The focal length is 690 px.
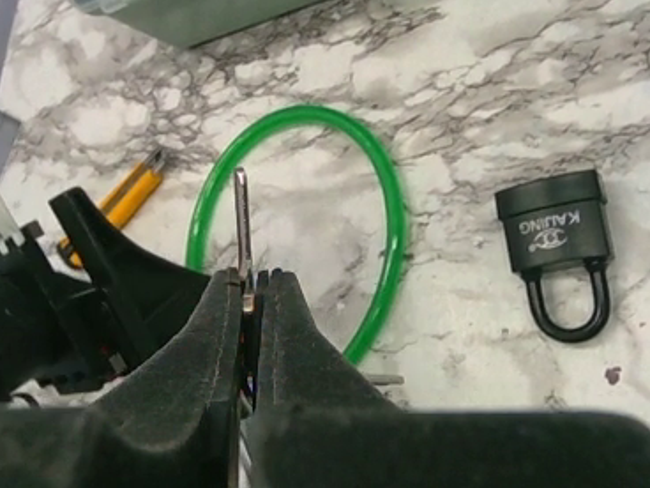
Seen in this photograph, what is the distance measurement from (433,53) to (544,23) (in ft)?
0.25

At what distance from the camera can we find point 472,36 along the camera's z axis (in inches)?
18.09

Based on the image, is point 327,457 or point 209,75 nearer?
point 327,457

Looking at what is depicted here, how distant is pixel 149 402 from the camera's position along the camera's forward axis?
82mm

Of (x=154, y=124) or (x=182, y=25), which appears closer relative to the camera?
(x=182, y=25)

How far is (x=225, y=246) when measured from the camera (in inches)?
21.03

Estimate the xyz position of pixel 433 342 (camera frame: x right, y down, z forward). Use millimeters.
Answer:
(65, 59, 427)

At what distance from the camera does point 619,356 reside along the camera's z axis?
14.63 inches

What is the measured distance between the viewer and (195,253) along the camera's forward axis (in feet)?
1.77

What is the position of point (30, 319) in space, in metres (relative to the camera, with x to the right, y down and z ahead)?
(-0.144, 0.037, 0.335)

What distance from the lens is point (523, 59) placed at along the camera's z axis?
1.432ft

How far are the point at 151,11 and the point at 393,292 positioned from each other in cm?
28.6

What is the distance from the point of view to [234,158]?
54.3 cm

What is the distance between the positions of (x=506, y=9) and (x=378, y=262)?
0.608ft

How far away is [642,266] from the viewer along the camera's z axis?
0.38 meters

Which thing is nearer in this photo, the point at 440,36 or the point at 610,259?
the point at 610,259

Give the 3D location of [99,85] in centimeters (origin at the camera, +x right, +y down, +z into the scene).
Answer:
(-22.4, -15.7, 67.1)

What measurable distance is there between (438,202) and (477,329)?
0.08 m

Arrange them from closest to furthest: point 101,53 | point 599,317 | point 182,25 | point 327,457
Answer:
point 327,457 → point 599,317 → point 182,25 → point 101,53

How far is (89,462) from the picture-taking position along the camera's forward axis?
0.04m

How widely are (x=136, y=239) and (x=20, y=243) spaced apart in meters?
0.26

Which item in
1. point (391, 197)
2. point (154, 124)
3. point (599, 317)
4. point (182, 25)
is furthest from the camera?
point (154, 124)

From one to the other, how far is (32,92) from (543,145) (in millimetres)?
559
